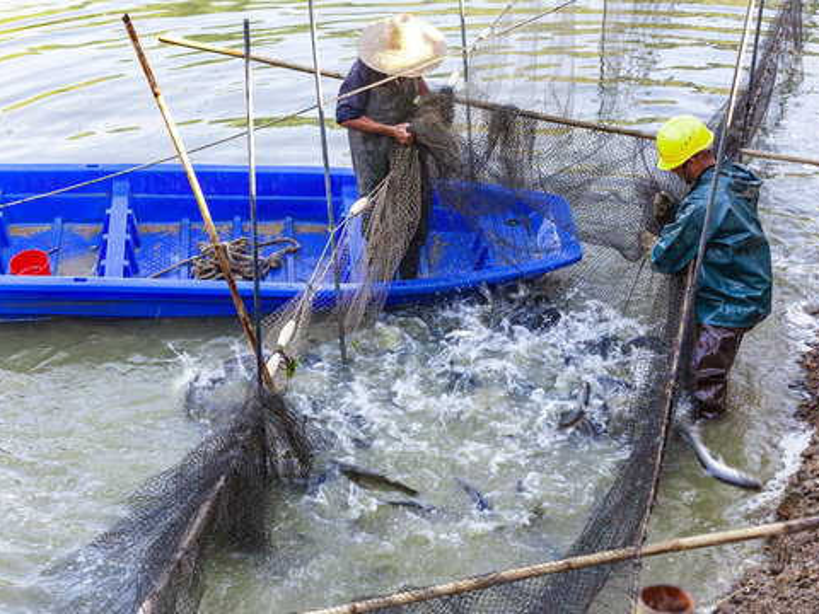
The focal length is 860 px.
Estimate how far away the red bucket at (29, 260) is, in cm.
674.2
